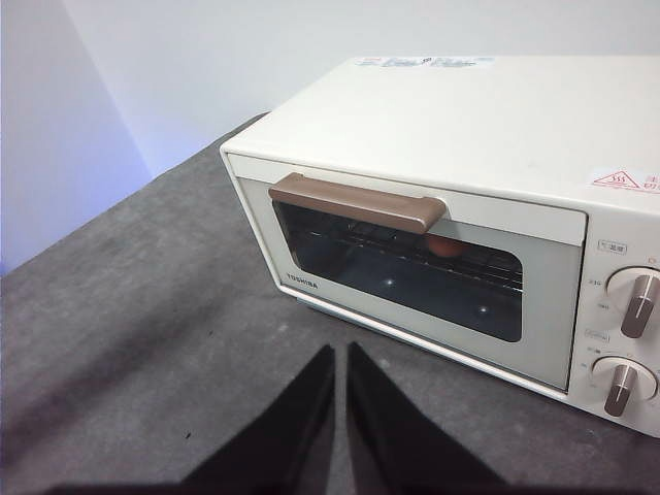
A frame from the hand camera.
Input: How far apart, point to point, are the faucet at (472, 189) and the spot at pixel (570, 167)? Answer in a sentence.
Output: There isn't a faucet in this view.
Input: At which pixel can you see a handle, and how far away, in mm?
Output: (357, 204), 310 millimeters
